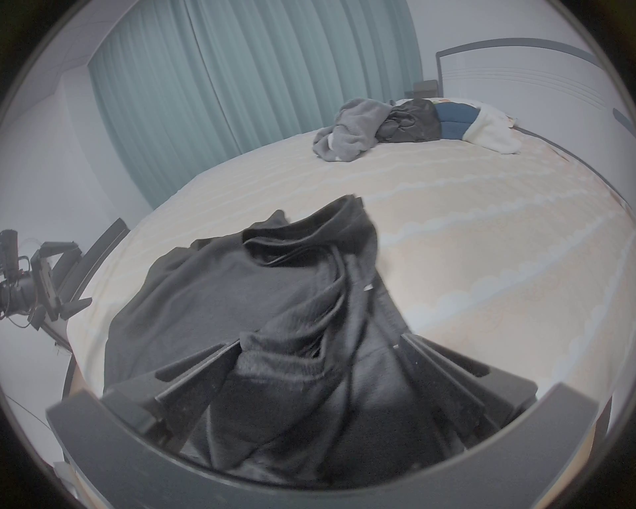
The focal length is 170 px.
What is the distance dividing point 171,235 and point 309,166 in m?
0.352

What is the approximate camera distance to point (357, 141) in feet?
0.990

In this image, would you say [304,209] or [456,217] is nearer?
[456,217]

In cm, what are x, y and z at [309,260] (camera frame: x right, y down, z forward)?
(-0.6, 0.4, 13.0)

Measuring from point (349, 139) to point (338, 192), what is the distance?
15.9 centimetres

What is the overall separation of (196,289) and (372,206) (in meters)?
0.194

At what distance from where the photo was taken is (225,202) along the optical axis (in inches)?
13.37

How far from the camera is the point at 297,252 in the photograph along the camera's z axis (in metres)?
0.131

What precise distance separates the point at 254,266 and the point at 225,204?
0.269 meters

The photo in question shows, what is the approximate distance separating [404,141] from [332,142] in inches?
7.59

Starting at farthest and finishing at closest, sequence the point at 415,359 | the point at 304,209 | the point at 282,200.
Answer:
the point at 282,200, the point at 304,209, the point at 415,359

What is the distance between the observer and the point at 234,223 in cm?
24.9

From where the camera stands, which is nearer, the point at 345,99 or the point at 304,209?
the point at 304,209

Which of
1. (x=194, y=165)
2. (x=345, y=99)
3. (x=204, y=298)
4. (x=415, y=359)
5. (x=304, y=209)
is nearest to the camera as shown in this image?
(x=415, y=359)

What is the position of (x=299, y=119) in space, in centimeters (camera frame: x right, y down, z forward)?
(-15.2, -112.4, 119.8)

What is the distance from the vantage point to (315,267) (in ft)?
0.427

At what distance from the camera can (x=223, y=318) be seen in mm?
109

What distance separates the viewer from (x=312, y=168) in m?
0.337

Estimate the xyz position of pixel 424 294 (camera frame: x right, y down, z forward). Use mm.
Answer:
(70, 26, 101)

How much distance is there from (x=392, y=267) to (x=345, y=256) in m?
0.037

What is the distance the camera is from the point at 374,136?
0.367m

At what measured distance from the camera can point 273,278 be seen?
13.1 cm

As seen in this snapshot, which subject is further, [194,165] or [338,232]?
[194,165]
